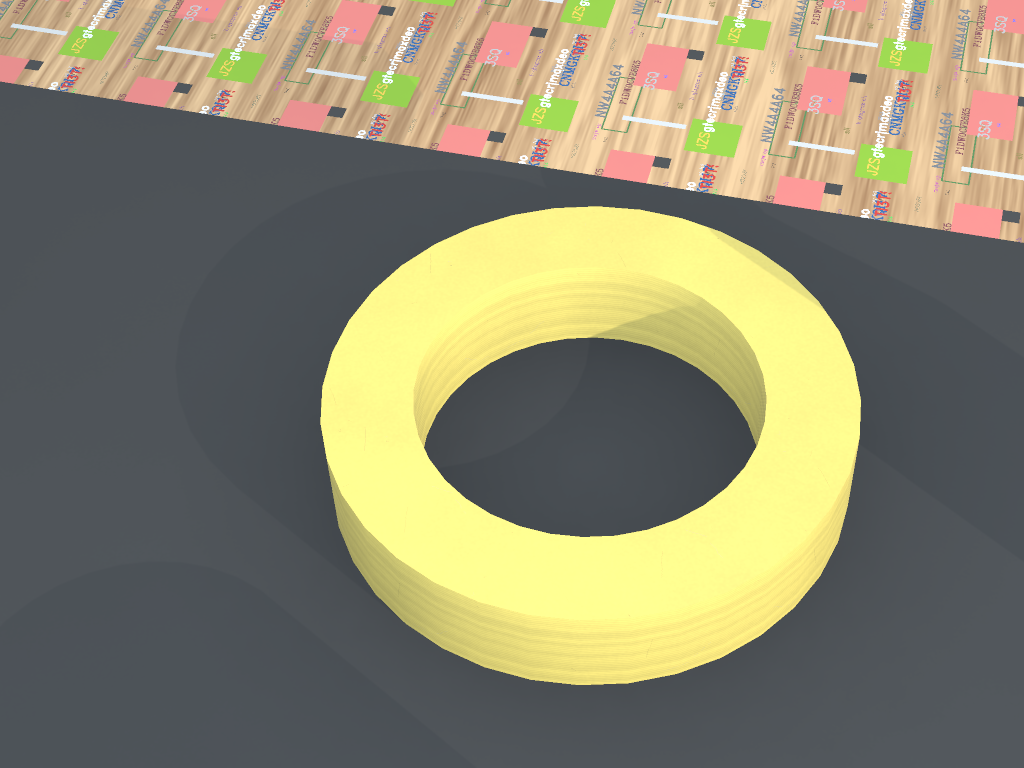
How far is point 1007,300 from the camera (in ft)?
1.453

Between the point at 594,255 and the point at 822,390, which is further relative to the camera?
the point at 594,255

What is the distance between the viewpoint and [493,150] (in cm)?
164.5

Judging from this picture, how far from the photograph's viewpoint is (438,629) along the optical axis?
0.379 m

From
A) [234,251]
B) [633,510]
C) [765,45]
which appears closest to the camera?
[633,510]

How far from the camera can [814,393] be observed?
15.53 inches

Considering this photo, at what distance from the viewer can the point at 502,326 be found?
1.406ft

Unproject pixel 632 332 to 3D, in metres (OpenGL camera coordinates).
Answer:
(0.029, 0.012, -0.436)

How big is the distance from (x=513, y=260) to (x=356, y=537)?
0.257ft

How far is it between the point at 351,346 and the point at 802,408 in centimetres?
10.0

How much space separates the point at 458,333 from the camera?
0.418 meters

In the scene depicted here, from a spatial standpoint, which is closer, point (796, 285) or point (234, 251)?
point (796, 285)

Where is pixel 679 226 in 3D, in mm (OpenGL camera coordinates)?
(39, 37, -429)

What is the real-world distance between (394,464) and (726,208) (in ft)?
0.422

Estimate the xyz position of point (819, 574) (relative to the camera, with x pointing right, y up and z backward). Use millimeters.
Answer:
(65, -41, -392)

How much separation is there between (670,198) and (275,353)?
0.109 meters

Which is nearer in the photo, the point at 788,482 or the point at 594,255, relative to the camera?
the point at 788,482

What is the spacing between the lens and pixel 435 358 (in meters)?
0.413

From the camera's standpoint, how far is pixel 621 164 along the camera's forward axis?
1.627 meters

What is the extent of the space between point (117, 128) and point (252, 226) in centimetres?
5.6

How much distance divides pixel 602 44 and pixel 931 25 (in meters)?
0.311

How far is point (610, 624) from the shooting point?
360mm

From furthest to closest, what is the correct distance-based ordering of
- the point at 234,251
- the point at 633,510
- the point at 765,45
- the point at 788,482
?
the point at 765,45
the point at 234,251
the point at 633,510
the point at 788,482
